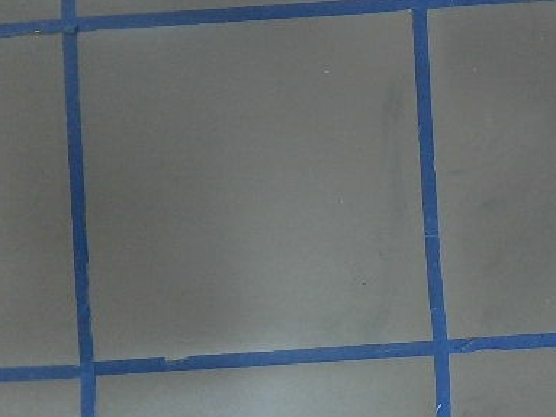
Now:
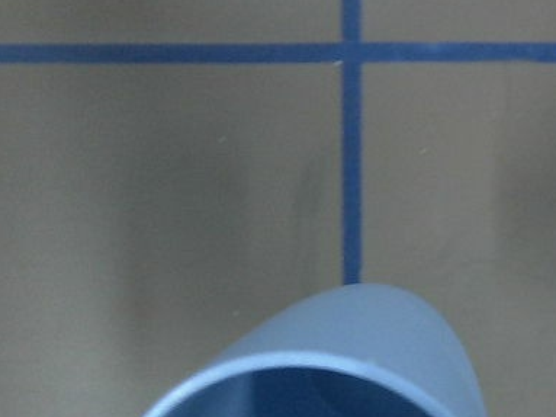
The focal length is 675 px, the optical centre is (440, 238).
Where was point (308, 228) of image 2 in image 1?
[393, 132]
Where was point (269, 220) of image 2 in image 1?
[363, 127]
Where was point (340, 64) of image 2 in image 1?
[410, 11]
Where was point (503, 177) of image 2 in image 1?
[533, 84]
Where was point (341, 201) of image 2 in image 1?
[417, 109]
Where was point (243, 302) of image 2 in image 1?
[346, 191]
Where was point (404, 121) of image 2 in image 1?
[459, 48]
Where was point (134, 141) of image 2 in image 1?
[257, 76]
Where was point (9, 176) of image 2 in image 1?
[160, 108]
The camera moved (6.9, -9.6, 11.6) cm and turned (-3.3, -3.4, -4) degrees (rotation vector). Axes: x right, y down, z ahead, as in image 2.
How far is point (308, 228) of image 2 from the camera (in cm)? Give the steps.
In image 1: (393, 132)
Lens distortion: small
Corrected for the turn = (393, 132) rotated by (3.3, 3.4, 4) degrees = (442, 90)
Parallax in y = 90 − 228 = -138 px
Pixels from centre = 90 − 238 = -148 px
Depth = (focal length × move down − pixels from centre × move ahead) ÷ parallax = (675 × (-9.6) − (-148) × 11.6) ÷ (-138) = (-6480 − (-1716.8)) ÷ (-138) = -4763.2 ÷ (-138) = 34.5 cm
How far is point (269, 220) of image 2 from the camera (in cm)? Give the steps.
In image 1: (363, 127)
Lens distortion: small
Corrected for the turn = (363, 127) rotated by (3.3, 3.4, 4) degrees = (412, 84)
Parallax in x = 412 − 269 = 143 px
Pixels from centre = 412 − 440 = -28 px
Depth = (focal length × move right − pixels from centre × move ahead) ÷ parallax = (675 × 6.9 − (-28) × 11.6) ÷ 143 = (4657.5 − (-324.8)) ÷ 143 = 4982.3 ÷ 143 = 34.8 cm
